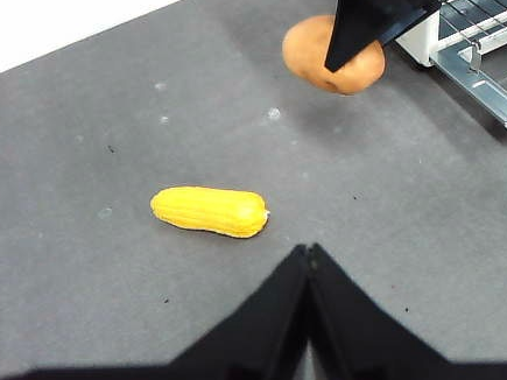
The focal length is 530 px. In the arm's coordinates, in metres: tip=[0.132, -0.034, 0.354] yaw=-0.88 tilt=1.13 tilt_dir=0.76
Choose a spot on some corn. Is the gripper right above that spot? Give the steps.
Corn: at (211, 210)
Where the gripper would land: below the picture
Gap right in the picture ~ -0.146 m
Gap up in the picture ~ 0.270 m
Picture right, in the arm's axes = (cos(yaw), sin(yaw)) = (cos(-0.88), sin(-0.88)) = (0.637, -0.771)
Picture up, in the arm's axes = (-sin(yaw), cos(yaw)) = (0.771, 0.637)
Move = gap right * picture right + gap up * picture up = -0.146 * (0.637, -0.771) + 0.270 * (0.771, 0.637) = (0.115, 0.285) m
Goal = tip + move = (0.132, -0.034) + (0.115, 0.285) = (0.247, 0.251) m
Length of the move = sqrt(0.115**2 + 0.285**2) = 0.307 m
Lined up (within 0.02 m)? 0.307 >= 0.02, so no
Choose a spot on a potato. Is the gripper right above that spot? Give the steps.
Potato: at (322, 54)
Where the gripper would land: below the picture
Gap right in the picture ~ -0.014 m
Gap up in the picture ~ 0.332 m
Picture right, in the arm's axes = (cos(yaw), sin(yaw)) = (cos(-0.88), sin(-0.88)) = (0.637, -0.771)
Picture up, in the arm's axes = (-sin(yaw), cos(yaw)) = (0.771, 0.637)
Move = gap right * picture right + gap up * picture up = -0.014 * (0.637, -0.771) + 0.332 * (0.771, 0.637) = (0.247, 0.222) m
Goal = tip + move = (0.132, -0.034) + (0.247, 0.222) = (0.379, 0.188) m
Length of the move = sqrt(0.247**2 + 0.222**2) = 0.332 m
Lined up (within 0.02 m)? 0.332 >= 0.02, so no
